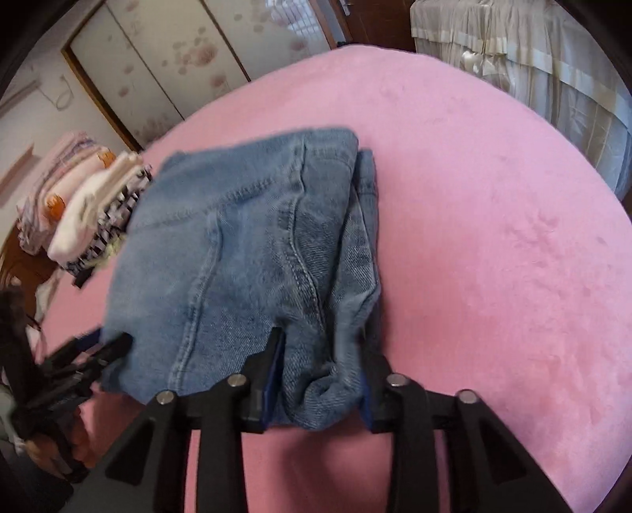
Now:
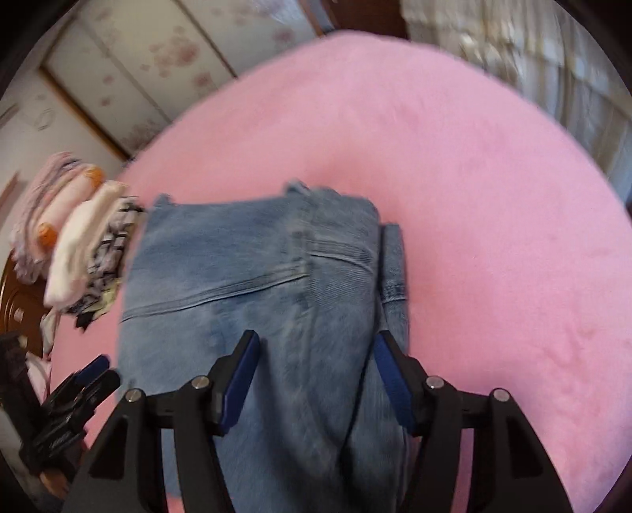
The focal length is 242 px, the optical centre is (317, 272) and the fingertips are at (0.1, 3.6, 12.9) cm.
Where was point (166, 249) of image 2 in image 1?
[180, 177]
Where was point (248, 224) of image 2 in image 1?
[256, 152]
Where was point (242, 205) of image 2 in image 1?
[252, 143]
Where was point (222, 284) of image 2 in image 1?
[230, 190]
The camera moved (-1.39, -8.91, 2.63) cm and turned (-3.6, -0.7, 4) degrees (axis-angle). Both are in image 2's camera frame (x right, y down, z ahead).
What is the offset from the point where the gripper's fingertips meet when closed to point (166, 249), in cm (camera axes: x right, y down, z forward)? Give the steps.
Match in image 1: (180, 177)
Lens distortion: too large to triangulate
Depth by eye: about 20.6 cm
Right of the camera: about -14.9 cm
Down from the camera: about -2.3 cm
From the fingertips = (right, down, depth) - fingertips = (-14.9, -2.3, 20.6) - (0.1, 3.6, 12.9) = (-15.0, -5.9, 7.7) cm
Between the fingers? no
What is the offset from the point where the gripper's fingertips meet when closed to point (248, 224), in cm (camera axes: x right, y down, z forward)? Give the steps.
Match in image 1: (256, 152)
Lens distortion: too large to triangulate
Depth by eye: about 18.0 cm
Right of the camera: about -5.3 cm
Down from the camera: about -3.7 cm
From the fingertips = (right, down, depth) - fingertips = (-5.3, -3.7, 18.0) - (0.1, 3.6, 12.9) = (-5.4, -7.3, 5.1) cm
Between the fingers? no
